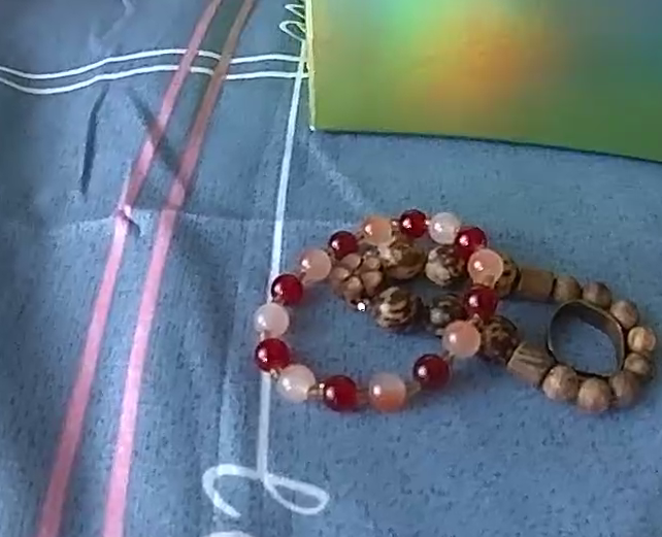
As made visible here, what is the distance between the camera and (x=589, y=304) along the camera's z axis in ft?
0.47

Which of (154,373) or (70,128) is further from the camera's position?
(70,128)

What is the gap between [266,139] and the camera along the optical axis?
20.3 centimetres

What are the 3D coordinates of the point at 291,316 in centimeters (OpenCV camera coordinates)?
(-1.0, 1.2, 15.2)

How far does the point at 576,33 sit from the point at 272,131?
3.95 inches

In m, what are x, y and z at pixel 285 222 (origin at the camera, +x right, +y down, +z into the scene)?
(-0.013, -0.013, 0.176)

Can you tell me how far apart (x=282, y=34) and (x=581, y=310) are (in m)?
0.17

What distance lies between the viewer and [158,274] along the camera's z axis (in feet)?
0.53

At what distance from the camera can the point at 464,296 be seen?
0.14 m

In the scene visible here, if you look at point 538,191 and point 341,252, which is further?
point 538,191

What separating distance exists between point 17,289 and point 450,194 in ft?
0.41

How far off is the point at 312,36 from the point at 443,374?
4.11 inches

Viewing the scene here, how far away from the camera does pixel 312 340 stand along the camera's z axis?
14.7cm

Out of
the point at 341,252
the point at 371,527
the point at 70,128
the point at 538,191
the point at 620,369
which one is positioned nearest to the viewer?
the point at 371,527

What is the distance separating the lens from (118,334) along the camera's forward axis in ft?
0.49

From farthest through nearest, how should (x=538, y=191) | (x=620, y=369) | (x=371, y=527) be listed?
(x=538, y=191)
(x=620, y=369)
(x=371, y=527)

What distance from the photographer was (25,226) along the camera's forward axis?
0.18m

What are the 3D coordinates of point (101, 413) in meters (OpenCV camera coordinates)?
(-0.052, 0.031, 0.133)

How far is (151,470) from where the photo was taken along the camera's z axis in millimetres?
124

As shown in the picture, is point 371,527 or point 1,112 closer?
point 371,527

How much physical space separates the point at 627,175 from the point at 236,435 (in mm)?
148

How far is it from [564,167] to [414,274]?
0.07m

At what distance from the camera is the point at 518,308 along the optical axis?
0.15 metres
